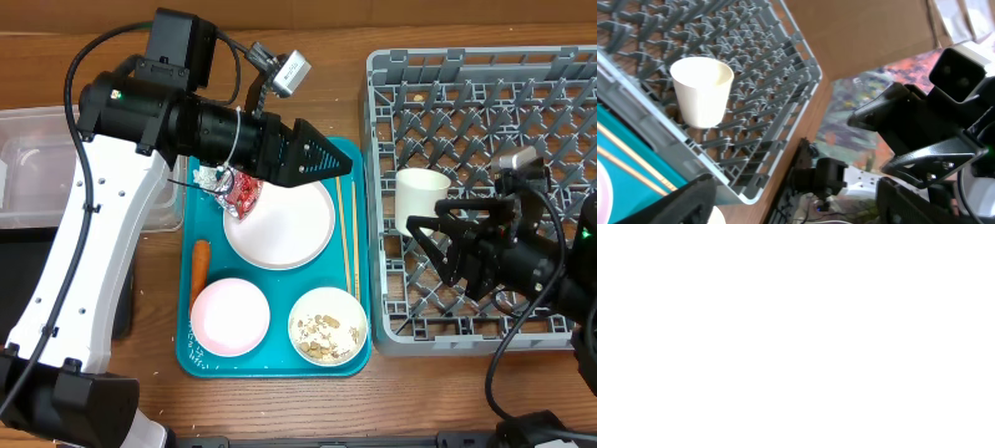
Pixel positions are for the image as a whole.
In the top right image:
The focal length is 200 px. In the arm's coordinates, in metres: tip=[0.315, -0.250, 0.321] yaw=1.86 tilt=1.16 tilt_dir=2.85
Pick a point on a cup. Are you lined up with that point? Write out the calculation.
Cup: at (701, 90)
Going straight down, the gripper lands at: (613, 193)
Error right in the picture ~ 0.023 m
Error up in the picture ~ 0.122 m
Picture right, in the arm's axes = (cos(yaw), sin(yaw)) = (cos(1.86), sin(1.86)) = (-0.285, 0.958)
Picture up, in the arm's axes = (-sin(yaw), cos(yaw)) = (-0.958, -0.285)
Move = error right * picture right + error up * picture up = 0.023 * (-0.285, 0.958) + 0.122 * (-0.958, -0.285) = (-0.123, -0.013) m
New position = tip + move = (0.315, -0.250) + (-0.123, -0.013) = (0.192, -0.263) m
Length of the move = sqrt((-0.123)**2 + (-0.013)**2) = 0.124 m
Lined up (within 0.02 m)? 0.124 >= 0.02, so no
